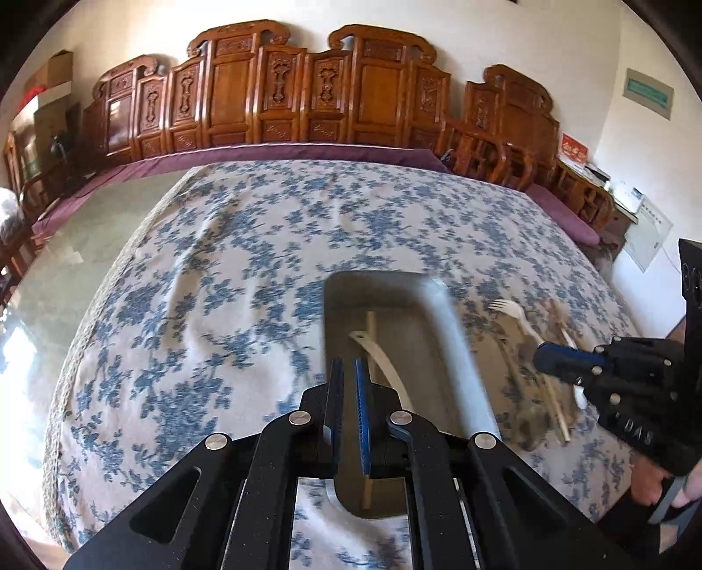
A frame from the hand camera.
greater camera distance (the pale fork at <511, 313>, the pale spoon at <386, 364>) - the pale fork
greater camera distance (pixel <419, 445>, the wooden stick at <370, 325>) - the wooden stick at <370, 325>
greater camera distance (pixel <344, 151>, the grey tray at <386, 289>) - pixel <344, 151>
